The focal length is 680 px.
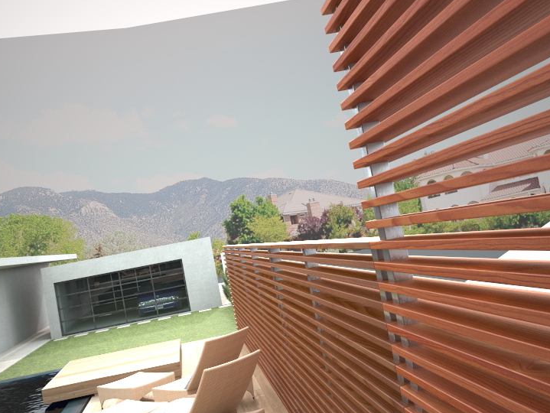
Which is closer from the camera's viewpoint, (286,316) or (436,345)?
(436,345)

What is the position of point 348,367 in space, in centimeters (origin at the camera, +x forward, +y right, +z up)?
(379, 40, -88)

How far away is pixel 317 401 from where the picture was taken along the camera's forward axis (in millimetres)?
5224

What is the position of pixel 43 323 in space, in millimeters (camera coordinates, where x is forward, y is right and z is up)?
(32063, -11058, -5596)

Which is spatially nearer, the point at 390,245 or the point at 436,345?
the point at 436,345

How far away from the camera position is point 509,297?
187cm

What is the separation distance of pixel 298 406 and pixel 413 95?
4486 millimetres

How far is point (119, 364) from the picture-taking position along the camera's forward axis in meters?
10.7

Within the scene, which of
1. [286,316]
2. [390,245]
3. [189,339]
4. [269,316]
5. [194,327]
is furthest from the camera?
[194,327]

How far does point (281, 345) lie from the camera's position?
6.95 metres

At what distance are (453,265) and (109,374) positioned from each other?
28.6 ft

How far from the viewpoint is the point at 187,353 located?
1216 cm

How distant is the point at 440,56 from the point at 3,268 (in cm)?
2695

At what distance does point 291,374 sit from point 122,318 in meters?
21.6

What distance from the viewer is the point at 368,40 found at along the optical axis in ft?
8.15

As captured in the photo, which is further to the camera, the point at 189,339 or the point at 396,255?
the point at 189,339

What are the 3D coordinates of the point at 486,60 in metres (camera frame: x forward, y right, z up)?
(1.59, 0.49, 0.34)

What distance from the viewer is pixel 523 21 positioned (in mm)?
1563

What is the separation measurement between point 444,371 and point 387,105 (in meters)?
0.92

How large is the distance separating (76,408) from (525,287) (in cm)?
779

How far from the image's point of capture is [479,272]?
187 cm

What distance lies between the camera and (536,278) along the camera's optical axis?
158 cm

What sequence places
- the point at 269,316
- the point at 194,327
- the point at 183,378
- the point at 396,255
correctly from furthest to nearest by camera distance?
the point at 194,327
the point at 183,378
the point at 269,316
the point at 396,255
